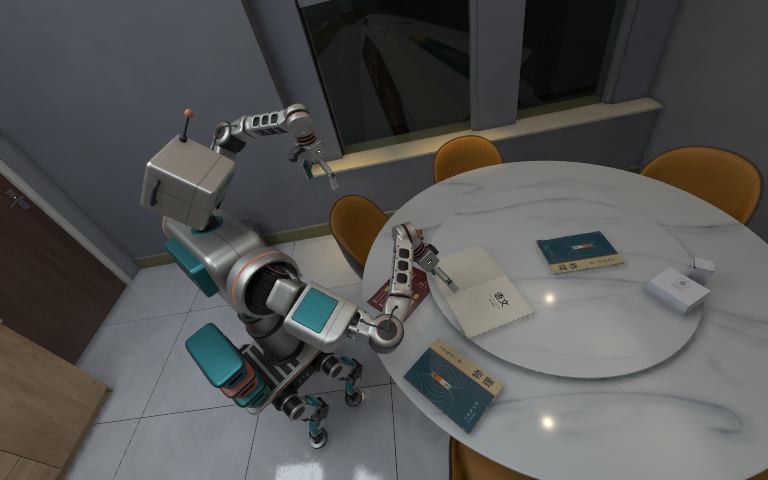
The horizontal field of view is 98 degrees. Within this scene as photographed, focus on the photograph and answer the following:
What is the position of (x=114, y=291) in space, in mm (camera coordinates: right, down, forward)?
(-2272, 434, 2819)

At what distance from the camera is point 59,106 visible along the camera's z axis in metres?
2.108

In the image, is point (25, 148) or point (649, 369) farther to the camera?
point (25, 148)

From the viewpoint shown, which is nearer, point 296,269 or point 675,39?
point 296,269

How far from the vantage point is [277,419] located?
1.860m

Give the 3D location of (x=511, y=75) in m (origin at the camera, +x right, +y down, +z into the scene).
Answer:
(0.864, -1.115, 2.266)

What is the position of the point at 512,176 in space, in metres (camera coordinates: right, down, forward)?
(0.696, -0.344, 1.812)

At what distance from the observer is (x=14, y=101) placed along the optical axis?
2.075 m

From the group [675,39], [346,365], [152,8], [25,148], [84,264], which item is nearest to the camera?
[346,365]

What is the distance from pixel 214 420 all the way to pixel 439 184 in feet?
6.129

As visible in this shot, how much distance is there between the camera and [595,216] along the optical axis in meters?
1.459

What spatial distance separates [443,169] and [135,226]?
2.560 m

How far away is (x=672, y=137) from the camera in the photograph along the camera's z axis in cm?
227.2

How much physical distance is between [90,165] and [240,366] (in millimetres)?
2216

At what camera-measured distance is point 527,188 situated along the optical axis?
1.682 metres

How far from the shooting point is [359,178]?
2578 mm

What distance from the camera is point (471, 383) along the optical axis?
3.479ft

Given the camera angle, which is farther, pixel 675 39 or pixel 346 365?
pixel 675 39

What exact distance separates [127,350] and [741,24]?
4.220 metres

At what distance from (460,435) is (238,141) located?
1.254 meters

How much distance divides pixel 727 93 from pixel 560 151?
0.888 meters

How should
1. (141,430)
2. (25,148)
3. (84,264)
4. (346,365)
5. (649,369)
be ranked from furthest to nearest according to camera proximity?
(84,264) → (25,148) → (141,430) → (346,365) → (649,369)

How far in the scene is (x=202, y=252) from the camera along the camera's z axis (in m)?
0.967
